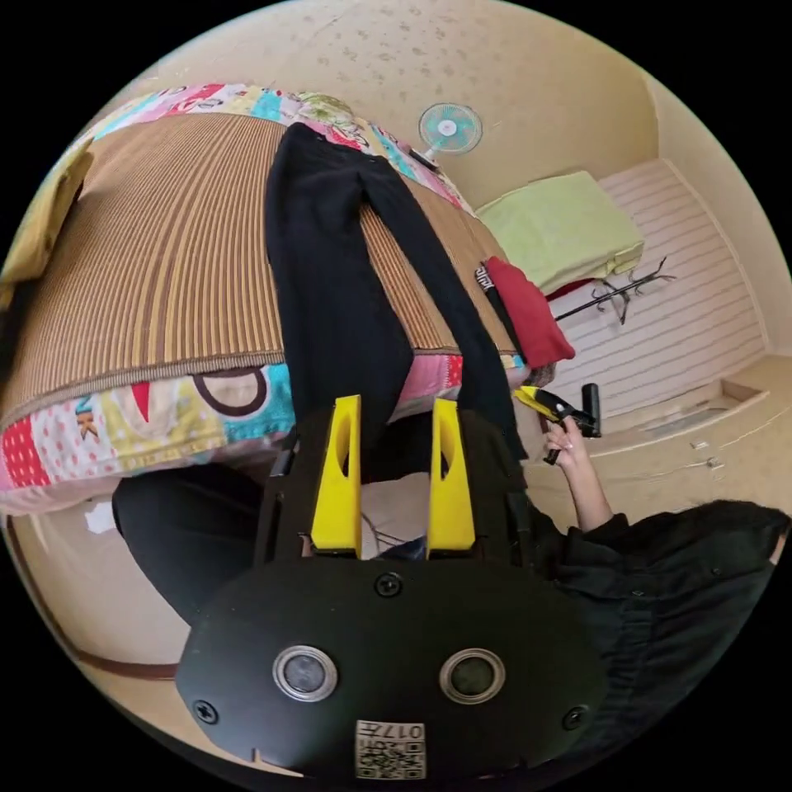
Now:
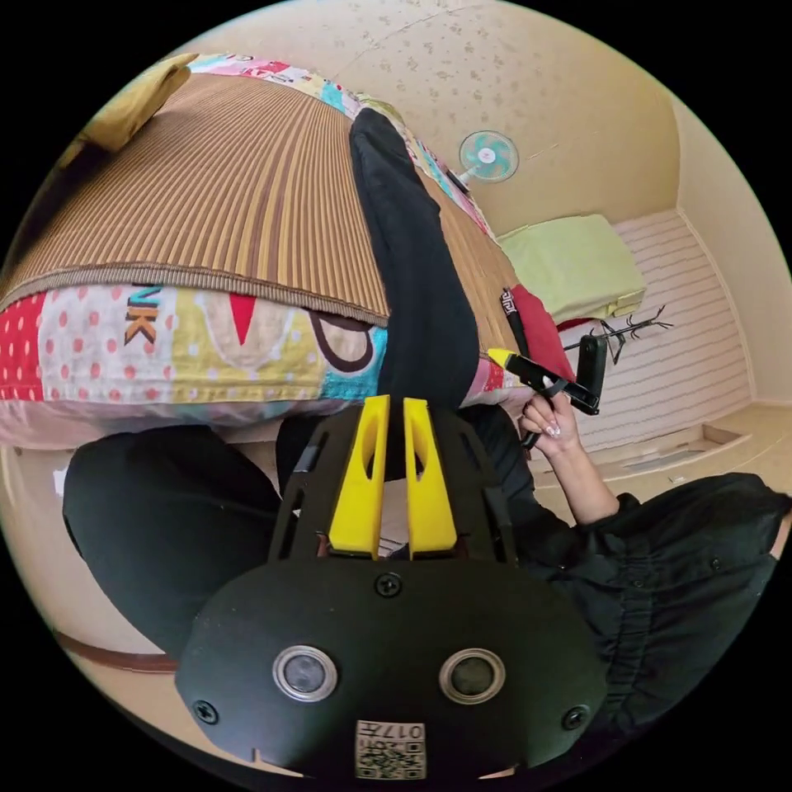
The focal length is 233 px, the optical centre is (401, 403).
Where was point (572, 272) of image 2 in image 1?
[563, 233]
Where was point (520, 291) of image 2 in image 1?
[495, 264]
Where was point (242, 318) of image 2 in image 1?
[143, 401]
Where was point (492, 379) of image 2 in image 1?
[454, 373]
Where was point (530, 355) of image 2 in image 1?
[516, 333]
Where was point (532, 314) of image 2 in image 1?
[512, 286]
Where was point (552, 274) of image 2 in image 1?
[542, 238]
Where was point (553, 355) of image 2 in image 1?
[542, 328]
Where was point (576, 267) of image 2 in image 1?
[566, 227]
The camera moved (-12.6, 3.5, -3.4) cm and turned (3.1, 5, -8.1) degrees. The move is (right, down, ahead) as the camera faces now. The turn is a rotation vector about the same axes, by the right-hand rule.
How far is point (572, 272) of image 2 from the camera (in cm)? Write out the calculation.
Match in image 1: (563, 233)
Lens distortion: too large to triangulate
Depth by eye ≈ 139.2 cm
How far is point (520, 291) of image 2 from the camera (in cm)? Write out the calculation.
Match in image 1: (495, 264)
Lens distortion: too large to triangulate
Depth by eye ≈ 68.9 cm
